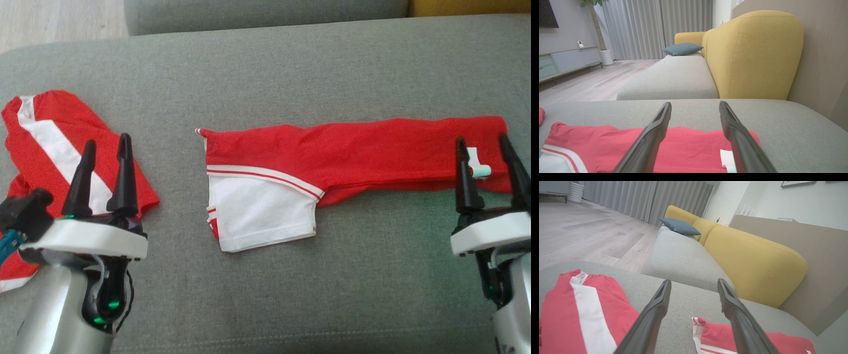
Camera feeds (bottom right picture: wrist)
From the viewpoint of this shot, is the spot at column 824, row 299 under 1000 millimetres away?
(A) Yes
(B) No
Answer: (A)
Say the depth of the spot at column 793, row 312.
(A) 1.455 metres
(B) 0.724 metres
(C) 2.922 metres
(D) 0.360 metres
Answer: (B)
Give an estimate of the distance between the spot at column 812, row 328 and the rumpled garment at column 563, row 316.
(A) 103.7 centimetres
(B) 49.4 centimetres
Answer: (A)
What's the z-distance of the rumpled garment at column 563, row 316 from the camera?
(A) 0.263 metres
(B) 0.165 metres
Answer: (B)
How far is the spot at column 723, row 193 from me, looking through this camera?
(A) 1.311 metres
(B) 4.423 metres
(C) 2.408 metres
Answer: (C)
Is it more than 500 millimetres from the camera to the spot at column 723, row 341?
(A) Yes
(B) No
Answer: (B)
